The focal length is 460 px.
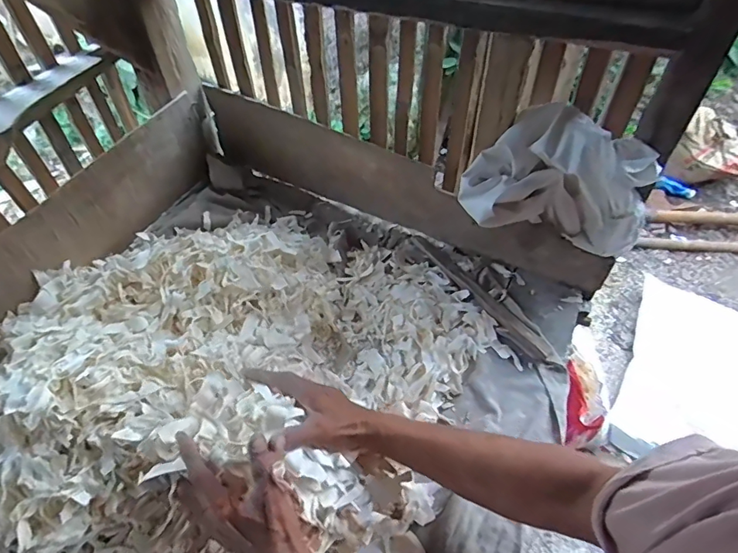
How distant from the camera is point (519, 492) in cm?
43.5

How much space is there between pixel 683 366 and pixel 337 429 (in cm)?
134.6

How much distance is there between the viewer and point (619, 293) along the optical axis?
64.39 inches

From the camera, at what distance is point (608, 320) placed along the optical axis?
5.179ft

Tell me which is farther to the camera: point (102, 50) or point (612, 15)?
point (102, 50)

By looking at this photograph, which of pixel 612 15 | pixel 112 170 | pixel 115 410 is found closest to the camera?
pixel 612 15

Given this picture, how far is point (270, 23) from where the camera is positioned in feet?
2.442

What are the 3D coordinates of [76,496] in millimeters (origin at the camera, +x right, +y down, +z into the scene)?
(-308, 231, 481)

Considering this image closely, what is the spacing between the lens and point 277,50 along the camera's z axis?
774mm

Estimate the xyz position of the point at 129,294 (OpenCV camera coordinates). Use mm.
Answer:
(-333, 25, 636)

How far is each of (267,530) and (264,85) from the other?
71.7 cm

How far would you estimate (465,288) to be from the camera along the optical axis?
72.5 centimetres

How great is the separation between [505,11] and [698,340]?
1383 millimetres

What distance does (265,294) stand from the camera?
695 millimetres

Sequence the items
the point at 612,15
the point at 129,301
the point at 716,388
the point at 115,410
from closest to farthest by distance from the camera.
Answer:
1. the point at 612,15
2. the point at 115,410
3. the point at 129,301
4. the point at 716,388

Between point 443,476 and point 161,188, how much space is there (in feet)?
2.450

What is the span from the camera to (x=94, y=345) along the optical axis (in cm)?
55.7

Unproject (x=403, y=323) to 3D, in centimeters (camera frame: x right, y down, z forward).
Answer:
(5.2, 7.0, 68.3)

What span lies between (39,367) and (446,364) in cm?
50.3

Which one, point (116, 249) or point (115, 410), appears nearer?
point (115, 410)

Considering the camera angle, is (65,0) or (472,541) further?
(65,0)

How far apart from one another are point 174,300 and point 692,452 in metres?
0.605

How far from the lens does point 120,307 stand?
62.4 cm
